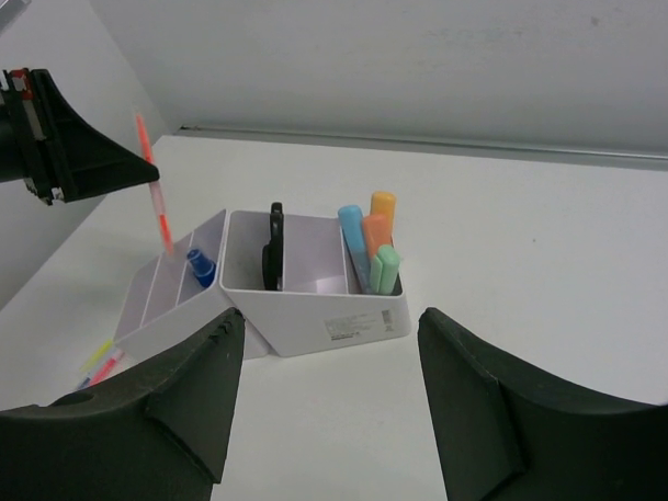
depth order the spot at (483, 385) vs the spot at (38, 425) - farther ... The spot at (483, 385)
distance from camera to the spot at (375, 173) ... 23.4 inches
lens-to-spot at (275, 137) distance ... 29.5 inches
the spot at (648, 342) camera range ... 14.6 inches
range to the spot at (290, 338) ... 16.4 inches
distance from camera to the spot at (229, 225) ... 15.6 inches
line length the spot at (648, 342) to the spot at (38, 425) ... 17.7 inches
